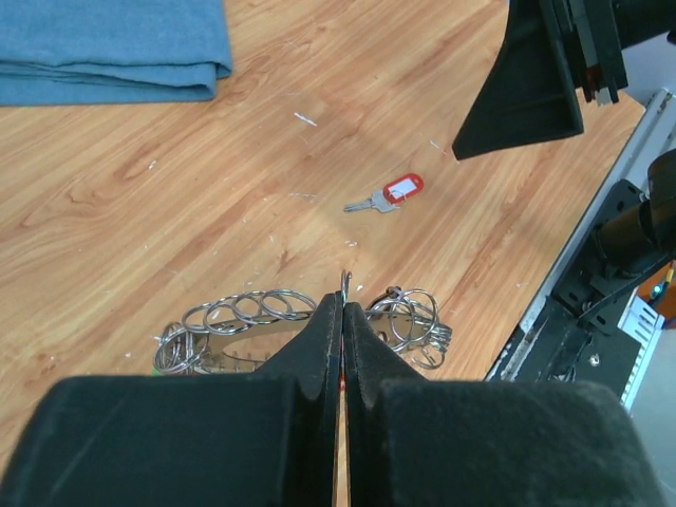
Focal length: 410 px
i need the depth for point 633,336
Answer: 417 mm.
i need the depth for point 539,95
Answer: 231 mm.
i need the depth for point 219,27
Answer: 422 mm.
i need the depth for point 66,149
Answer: 359 mm.
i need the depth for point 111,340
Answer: 312 mm.
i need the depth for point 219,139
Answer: 396 mm.
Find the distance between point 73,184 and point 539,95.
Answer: 363 mm.
